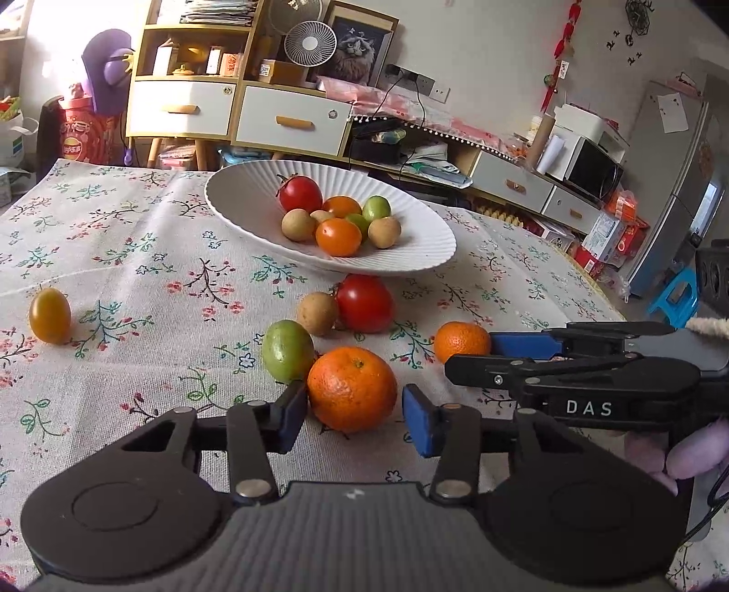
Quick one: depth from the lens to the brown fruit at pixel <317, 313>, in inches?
It's roughly 8 in from the lens.
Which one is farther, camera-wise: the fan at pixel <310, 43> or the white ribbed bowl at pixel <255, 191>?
The fan is farther.
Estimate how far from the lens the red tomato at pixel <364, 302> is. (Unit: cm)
20 cm, roughly.
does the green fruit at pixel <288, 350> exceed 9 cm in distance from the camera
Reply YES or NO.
YES
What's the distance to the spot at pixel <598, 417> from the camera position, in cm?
Depth: 10 cm.
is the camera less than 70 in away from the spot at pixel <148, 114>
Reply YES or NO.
YES
